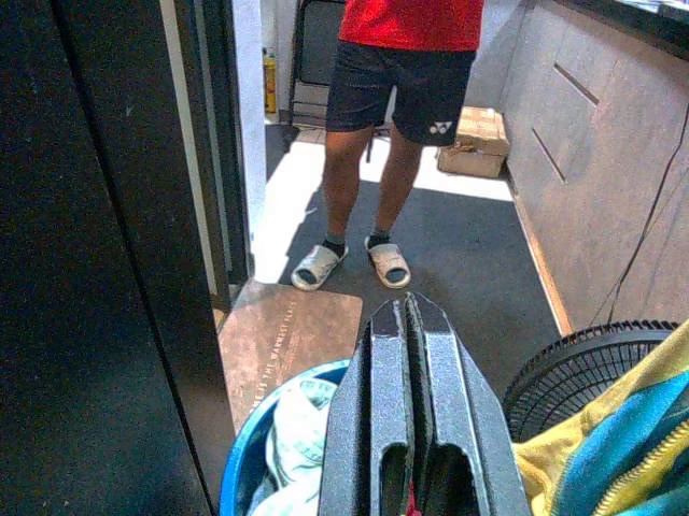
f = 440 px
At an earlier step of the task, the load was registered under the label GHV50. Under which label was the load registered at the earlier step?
The load was registered under the label GHV50.
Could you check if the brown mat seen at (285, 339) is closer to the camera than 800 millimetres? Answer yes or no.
No.
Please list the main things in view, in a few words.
Person, slippers, doormat, blue-rimmed tub, fabric, black fan, cardboard box
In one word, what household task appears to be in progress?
Laundry
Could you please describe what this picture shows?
A gripper is held above a blue-rimmed tub containing light-coloured fabric, while a person in a red shirt, dark shorts and slippers stands on a dark floor beyond a brown mat.
